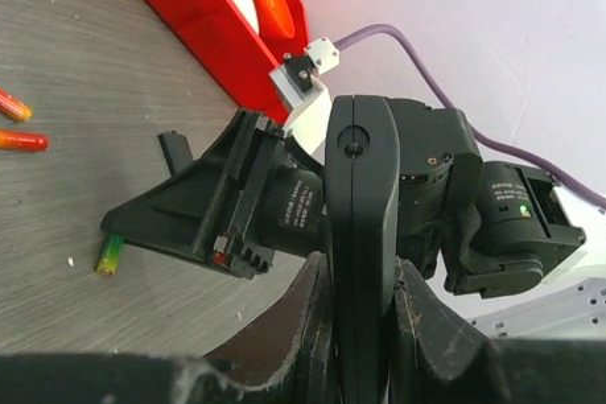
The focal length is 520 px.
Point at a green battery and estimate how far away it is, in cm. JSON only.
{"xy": [106, 266], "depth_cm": 32.9}
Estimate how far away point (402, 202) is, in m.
0.270
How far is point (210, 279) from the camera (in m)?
0.449
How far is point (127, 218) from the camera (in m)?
0.331
